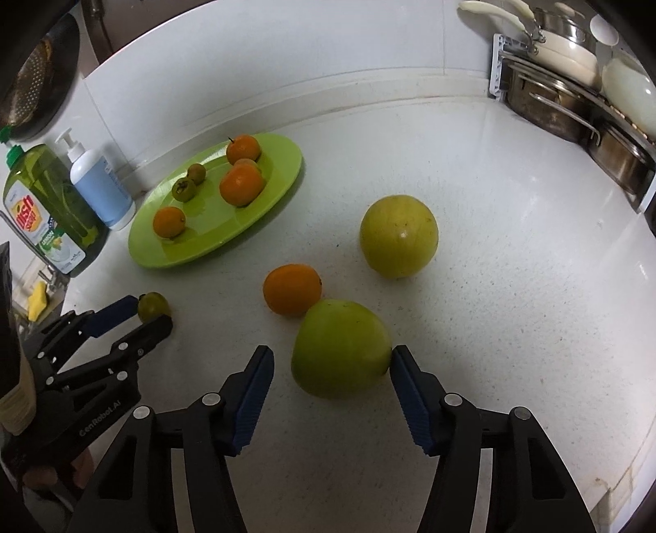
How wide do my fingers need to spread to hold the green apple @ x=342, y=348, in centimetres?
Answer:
Maybe 4.3 cm.
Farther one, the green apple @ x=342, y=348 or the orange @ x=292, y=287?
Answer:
That would be the orange.
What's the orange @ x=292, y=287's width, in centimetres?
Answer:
Approximately 3.6 cm.
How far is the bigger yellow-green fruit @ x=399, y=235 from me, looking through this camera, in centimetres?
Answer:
Approximately 13.3 cm.
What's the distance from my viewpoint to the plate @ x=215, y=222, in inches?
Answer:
The depth is 8.7 in.
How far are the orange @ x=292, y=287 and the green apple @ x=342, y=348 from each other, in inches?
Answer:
Best guess: 2.2 in.
